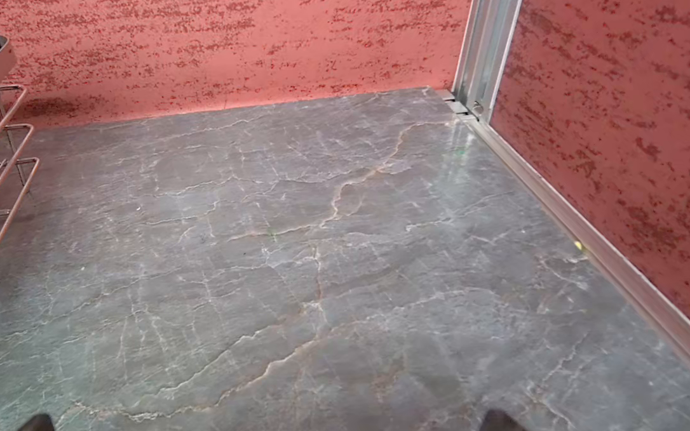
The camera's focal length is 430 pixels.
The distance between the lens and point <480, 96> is 0.508 m.
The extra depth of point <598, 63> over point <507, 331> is 0.123 m.
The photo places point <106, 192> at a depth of 0.318 m.
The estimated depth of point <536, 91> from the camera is 0.450 m.
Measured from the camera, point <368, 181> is 0.349 m away.
